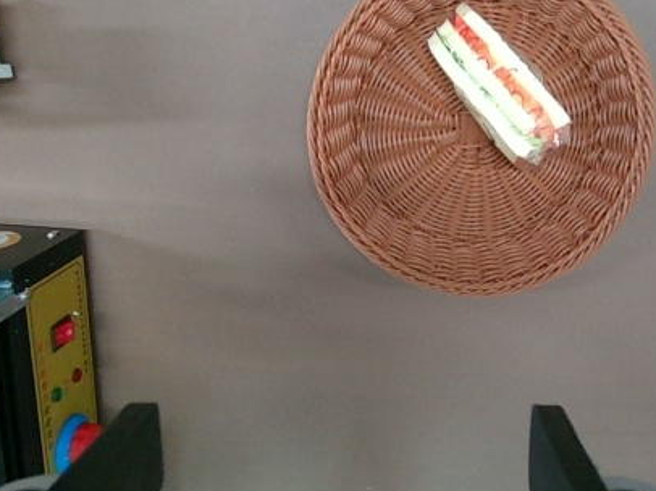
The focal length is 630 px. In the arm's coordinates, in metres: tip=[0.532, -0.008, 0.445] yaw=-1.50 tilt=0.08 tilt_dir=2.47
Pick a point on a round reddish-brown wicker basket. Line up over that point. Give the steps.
Round reddish-brown wicker basket: at (419, 189)
Going straight down, the gripper lands at: (407, 164)
Error right in the image ≈ 0.011 m
Error up in the image ≈ -0.024 m
Image right, in the arm's axes = (cos(yaw), sin(yaw)) = (cos(-1.50), sin(-1.50)) = (0.071, -0.997)
Image up, in the arm's axes = (-sin(yaw), cos(yaw)) = (0.997, 0.071)
Move = error right * image right + error up * image up = 0.011 * (0.071, -0.997) + (-0.024) * (0.997, 0.071) = (-0.023, -0.013) m
Goal = tip + move = (0.532, -0.008) + (-0.023, -0.013) = (0.509, -0.021) m
Distance to move = sqrt((-0.023)^2 + (-0.013)^2) = 0.026 m
Already lined up (within 0.02 m)? 0.026 >= 0.02, so no
